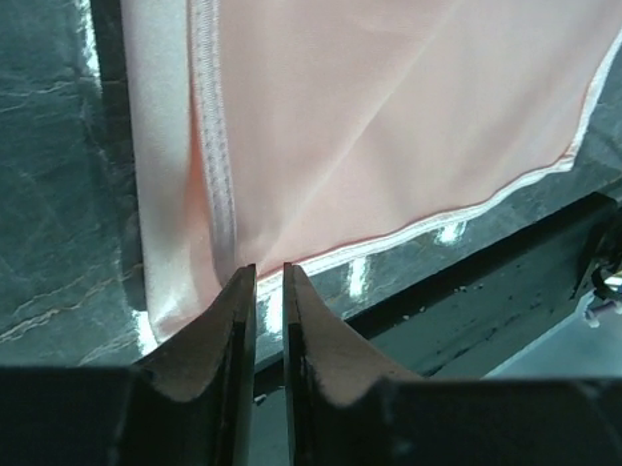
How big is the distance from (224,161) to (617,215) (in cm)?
34.4

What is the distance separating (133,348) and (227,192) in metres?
0.062

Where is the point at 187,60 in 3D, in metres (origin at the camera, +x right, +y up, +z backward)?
(-0.030, 0.042, -0.124)

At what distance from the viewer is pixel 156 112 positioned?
0.126m

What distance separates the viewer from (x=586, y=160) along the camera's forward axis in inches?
12.45

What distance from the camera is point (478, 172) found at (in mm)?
240

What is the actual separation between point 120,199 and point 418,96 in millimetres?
112

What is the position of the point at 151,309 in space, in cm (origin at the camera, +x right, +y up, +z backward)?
(-4.9, -2.3, -15.8)

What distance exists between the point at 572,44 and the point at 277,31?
15.8 cm

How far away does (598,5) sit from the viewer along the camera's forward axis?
0.754ft

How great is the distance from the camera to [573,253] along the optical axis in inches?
14.98

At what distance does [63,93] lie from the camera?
112mm

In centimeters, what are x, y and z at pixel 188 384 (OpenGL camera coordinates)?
(-1.7, -2.1, -7.1)

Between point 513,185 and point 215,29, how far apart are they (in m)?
0.189

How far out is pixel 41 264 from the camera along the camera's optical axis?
13.1 cm

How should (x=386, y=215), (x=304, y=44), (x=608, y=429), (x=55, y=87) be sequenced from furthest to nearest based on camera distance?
1. (x=386, y=215)
2. (x=304, y=44)
3. (x=55, y=87)
4. (x=608, y=429)

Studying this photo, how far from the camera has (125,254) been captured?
0.147 meters

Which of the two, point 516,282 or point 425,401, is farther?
point 516,282

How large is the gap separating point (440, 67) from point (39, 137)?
0.450 ft

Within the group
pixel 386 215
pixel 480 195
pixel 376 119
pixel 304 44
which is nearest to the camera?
pixel 304 44

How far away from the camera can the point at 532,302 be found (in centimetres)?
38.1

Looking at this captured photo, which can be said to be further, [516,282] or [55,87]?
[516,282]
